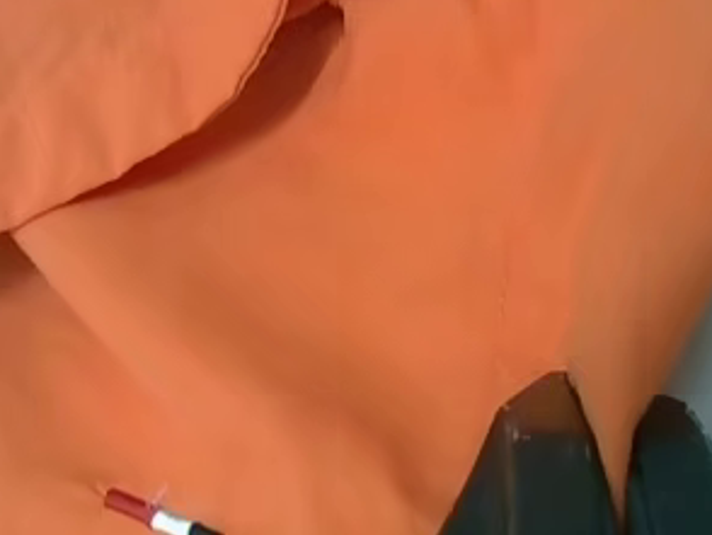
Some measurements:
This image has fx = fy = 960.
Along the camera's viewing axis, the spot at pixel 422,303 is 12.7 cm out.
The spot at pixel 59,240 has a depth from the camera of 15.6 cm.
The camera is separated from the spot at pixel 168,337 by 14.0 cm.
The spot at pixel 441,71 has a depth from the camera of 14.2 cm.
Of the spot at pixel 59,403 and the spot at pixel 446,163, the one in front from the camera's view is the spot at pixel 446,163.
The spot at pixel 415,265 sits 13.1 cm from the camera.
